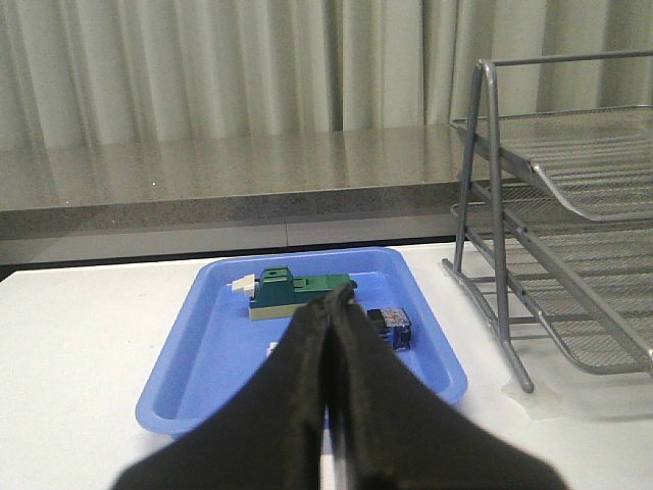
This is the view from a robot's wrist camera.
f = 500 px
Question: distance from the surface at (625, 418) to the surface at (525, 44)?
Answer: Around 103.5cm.

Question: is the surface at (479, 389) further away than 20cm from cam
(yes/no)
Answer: yes

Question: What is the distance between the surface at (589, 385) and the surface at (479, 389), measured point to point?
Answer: Around 9.1cm, point to point.

